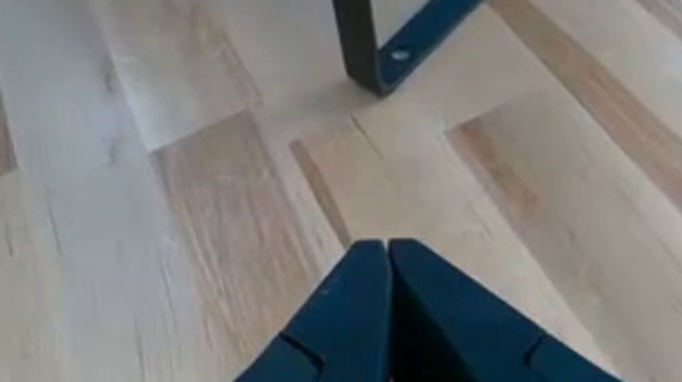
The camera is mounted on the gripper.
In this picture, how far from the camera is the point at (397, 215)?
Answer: From the lens, the point at (397, 215) is about 0.236 m away.
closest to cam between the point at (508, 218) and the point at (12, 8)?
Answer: Of the point at (12, 8) and the point at (508, 218), the one nearer the lens is the point at (508, 218).
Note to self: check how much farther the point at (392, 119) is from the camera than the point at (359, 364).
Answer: Relative to the camera, the point at (392, 119) is deeper than the point at (359, 364) by 0.188 m.
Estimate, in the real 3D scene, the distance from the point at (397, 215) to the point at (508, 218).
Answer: Straight-line distance, the point at (397, 215) to the point at (508, 218): 0.033 m.
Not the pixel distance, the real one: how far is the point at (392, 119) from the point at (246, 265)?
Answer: The real-world distance between the point at (392, 119) and the point at (246, 265) is approximately 0.070 m.
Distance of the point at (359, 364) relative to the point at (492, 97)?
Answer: A string stretched from the point at (492, 97) to the point at (359, 364) would measure 0.199 m.
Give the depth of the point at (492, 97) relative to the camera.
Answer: The camera's distance to the point at (492, 97) comes out to 0.257 m.
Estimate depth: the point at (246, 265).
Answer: The distance from the camera to the point at (246, 265) is 0.234 m.
